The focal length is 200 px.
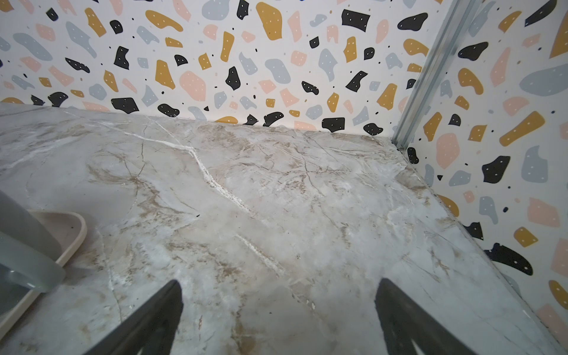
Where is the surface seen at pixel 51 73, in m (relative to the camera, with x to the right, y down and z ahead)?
(-0.497, -0.208, 0.435)

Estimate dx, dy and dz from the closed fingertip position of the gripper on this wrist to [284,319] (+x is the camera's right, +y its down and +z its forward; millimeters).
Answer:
(5, 67, 80)

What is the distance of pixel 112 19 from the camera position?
38.2 centimetres

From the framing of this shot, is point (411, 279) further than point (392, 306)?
Yes

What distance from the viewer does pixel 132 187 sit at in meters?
0.276

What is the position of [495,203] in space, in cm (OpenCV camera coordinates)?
(31.9, 3.8, 29.5)

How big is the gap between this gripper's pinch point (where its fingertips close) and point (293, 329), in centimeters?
10.4

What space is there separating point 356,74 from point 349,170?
214 mm

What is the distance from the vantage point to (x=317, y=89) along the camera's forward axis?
1.468 feet

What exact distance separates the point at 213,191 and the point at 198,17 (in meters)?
0.323

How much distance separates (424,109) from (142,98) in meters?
0.637

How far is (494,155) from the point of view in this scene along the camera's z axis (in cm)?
30.2

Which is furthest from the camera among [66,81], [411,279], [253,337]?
[66,81]

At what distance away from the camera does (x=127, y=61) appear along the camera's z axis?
422 mm

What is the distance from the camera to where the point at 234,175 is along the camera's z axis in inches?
12.39

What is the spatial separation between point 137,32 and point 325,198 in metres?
0.466

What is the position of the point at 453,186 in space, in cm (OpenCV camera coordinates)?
(31.5, 1.8, 36.1)

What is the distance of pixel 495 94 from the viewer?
1.009 feet

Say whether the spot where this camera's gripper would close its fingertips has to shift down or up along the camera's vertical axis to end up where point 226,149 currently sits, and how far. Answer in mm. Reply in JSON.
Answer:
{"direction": "up", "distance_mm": 95}

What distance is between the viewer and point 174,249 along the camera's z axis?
0.213 metres

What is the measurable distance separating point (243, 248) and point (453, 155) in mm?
403

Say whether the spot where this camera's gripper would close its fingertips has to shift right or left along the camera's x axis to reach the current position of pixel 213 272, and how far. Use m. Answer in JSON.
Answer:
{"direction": "left", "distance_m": 0.065}

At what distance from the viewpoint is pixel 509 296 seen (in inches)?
8.12

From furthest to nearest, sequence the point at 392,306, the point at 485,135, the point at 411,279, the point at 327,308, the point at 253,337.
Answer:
the point at 485,135
the point at 411,279
the point at 327,308
the point at 253,337
the point at 392,306

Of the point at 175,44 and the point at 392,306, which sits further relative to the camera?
the point at 175,44

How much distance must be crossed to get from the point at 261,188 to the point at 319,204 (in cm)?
8.8

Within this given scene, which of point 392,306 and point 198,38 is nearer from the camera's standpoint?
point 392,306
